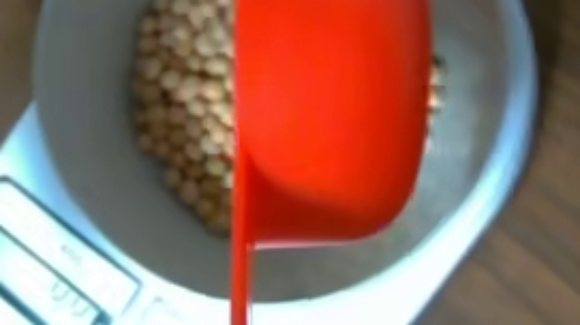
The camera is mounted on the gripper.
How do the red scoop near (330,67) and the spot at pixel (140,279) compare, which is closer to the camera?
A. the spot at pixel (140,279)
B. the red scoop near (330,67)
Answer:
B.
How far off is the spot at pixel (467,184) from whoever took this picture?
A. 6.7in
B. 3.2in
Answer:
A.
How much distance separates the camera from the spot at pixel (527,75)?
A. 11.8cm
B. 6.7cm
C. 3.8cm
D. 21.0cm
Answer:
D.
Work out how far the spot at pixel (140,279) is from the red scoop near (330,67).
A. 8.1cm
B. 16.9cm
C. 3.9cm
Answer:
B.
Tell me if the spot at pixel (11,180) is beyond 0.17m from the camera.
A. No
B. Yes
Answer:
B.
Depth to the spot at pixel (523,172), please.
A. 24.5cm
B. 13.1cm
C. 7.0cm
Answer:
A.
